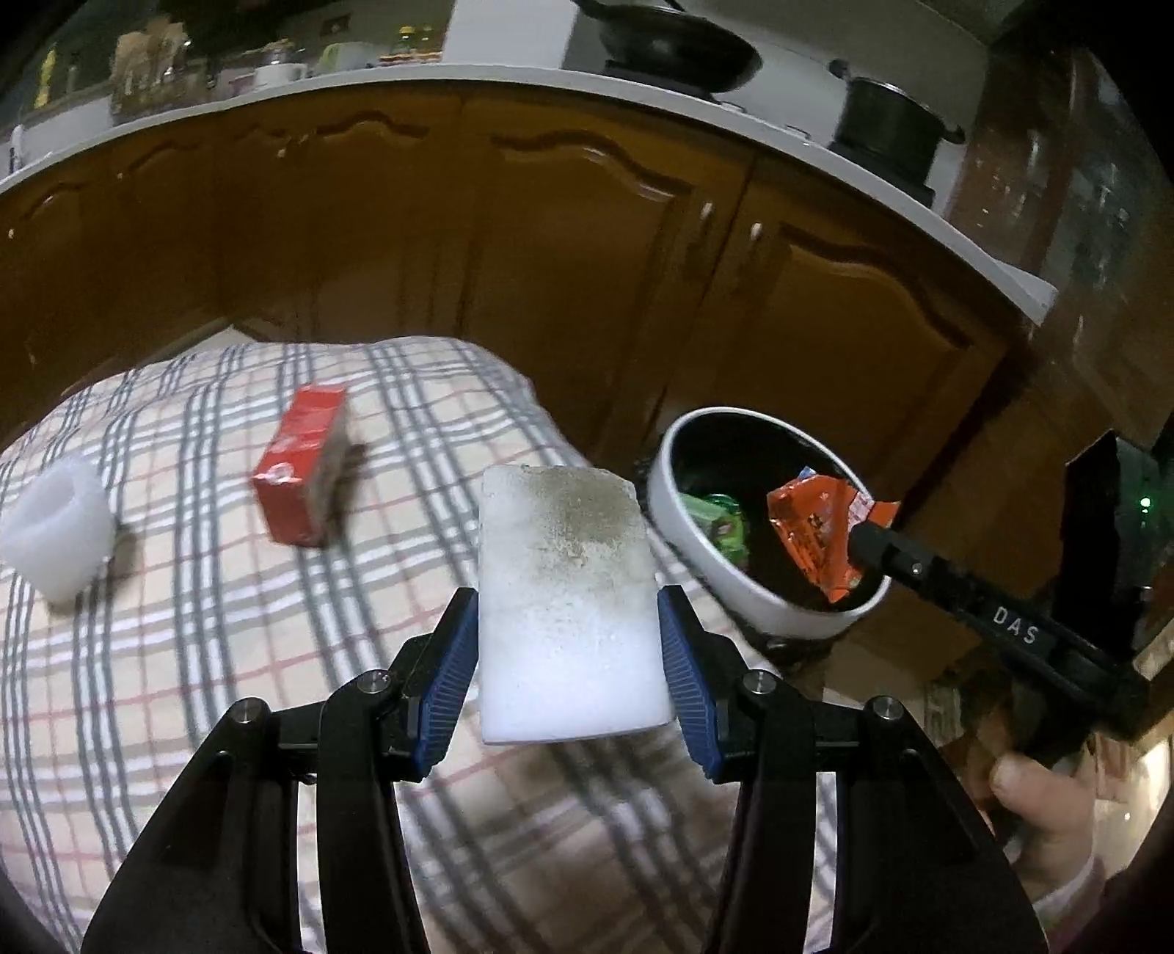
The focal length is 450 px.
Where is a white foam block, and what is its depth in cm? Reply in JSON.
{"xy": [569, 627], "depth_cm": 10.6}
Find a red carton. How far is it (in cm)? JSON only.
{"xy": [299, 468], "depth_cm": 18.7}
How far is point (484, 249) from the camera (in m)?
0.671
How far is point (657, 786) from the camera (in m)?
0.153
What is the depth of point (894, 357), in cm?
50.1
